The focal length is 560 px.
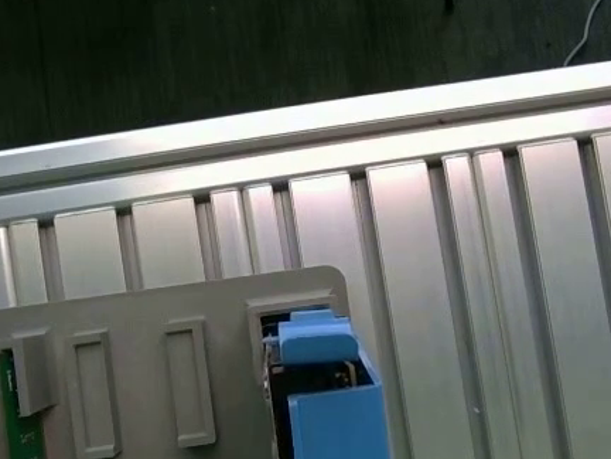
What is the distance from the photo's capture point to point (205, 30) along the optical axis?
1141 mm

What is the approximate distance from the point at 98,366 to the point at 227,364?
60mm

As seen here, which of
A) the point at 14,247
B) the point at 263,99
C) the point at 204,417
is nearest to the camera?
the point at 204,417

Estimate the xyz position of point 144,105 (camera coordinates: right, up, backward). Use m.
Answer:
(-0.317, 0.243, -1.116)

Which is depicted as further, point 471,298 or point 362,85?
point 362,85

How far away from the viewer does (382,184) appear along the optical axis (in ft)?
0.944

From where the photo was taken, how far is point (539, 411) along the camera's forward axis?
27.8 cm

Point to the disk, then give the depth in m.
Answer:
(330, 442), 0.117 m

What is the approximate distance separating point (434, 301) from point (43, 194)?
204 mm

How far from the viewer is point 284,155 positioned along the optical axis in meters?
0.287

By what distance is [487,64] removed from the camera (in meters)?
1.166

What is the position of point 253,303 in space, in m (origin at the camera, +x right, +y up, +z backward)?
(-0.025, -0.035, -0.264)

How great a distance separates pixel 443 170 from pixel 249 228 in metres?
0.104

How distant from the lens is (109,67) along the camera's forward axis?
3.682 ft

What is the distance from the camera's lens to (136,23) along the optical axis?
3.725 ft

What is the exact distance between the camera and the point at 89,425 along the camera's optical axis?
0.253 metres

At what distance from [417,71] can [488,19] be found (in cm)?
18.8

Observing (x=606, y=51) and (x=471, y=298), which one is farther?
(x=606, y=51)
